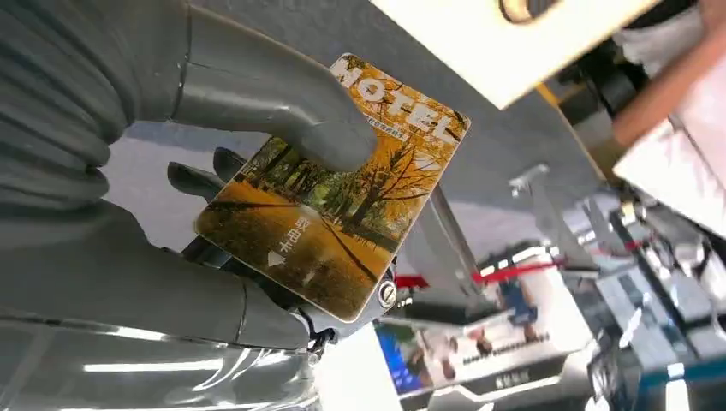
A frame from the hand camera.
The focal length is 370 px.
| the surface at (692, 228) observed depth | 166cm |
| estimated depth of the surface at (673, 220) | 170cm |
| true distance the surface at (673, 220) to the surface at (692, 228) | 7cm |
